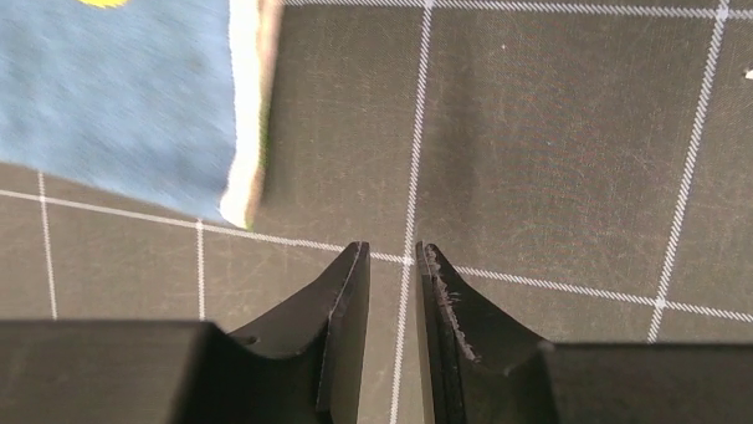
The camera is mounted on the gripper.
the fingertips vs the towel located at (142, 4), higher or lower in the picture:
Lower
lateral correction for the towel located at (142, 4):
Left 0.114 m
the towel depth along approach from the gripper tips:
0.123 m
